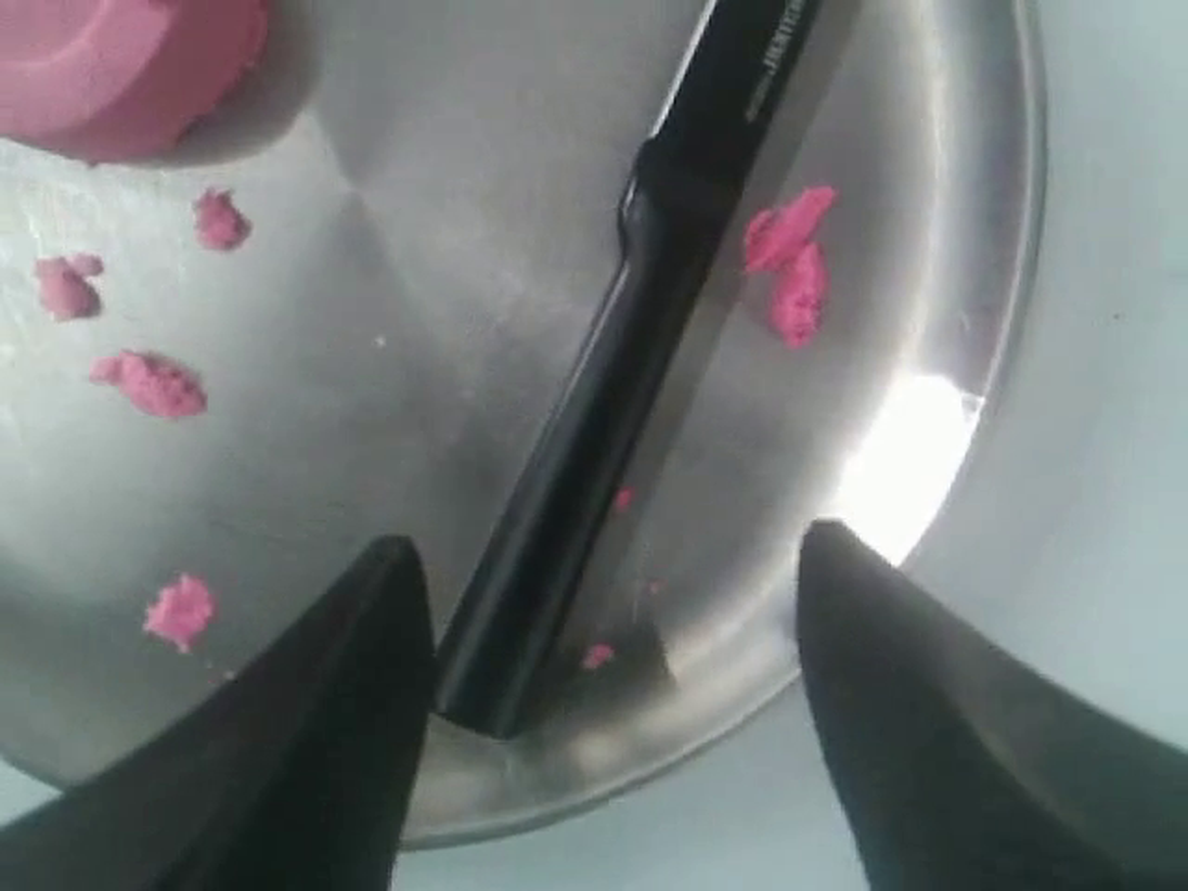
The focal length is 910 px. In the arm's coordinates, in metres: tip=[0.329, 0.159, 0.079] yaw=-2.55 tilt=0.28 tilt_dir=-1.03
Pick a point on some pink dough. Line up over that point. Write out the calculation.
Pink dough: pixel (154, 381)
Where the gripper would land: (579, 549)
Gap right in the picture ≈ -0.083 m
Gap up in the picture ≈ 0.031 m
Picture right, in the arm's axes = (cos(yaw), sin(yaw)) = (cos(-2.55), sin(-2.55)) = (-0.830, -0.558)
Picture up, in the arm's axes = (-sin(yaw), cos(yaw)) = (0.558, -0.830)
Move = gap right × picture right + gap up × picture up = -0.083 × (-0.830, -0.558) + 0.031 × (0.558, -0.830) = (0.086, 0.021) m
New position = tip + move = (0.329, 0.159) + (0.086, 0.021) = (0.415, 0.180) m
Distance to move = √(0.086² + 0.021²) = 0.089 m
Lined up before the move (within 0.02 m)? 0.089 ≥ 0.02, so no
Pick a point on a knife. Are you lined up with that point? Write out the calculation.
Knife: pixel (695, 162)
Where the gripper would land: (579, 549)
Gap right in the picture ≈ 0.021 m
Gap up in the picture ≈ 0.074 m
Picture right, in the arm's axes = (cos(yaw), sin(yaw)) = (cos(-2.55), sin(-2.55)) = (-0.830, -0.558)
Picture up, in the arm's axes = (-sin(yaw), cos(yaw)) = (0.558, -0.830)
Move = gap right × picture right + gap up × picture up = 0.021 × (-0.830, -0.558) + 0.074 × (0.558, -0.830) = (0.024, -0.073) m
New position = tip + move = (0.329, 0.159) + (0.024, -0.073) = (0.353, 0.086) m
Distance to move = √(0.024² + (-0.073)²) = 0.077 m
Lined up (within 0.02 m)? 0.077 ≥ 0.02, so no
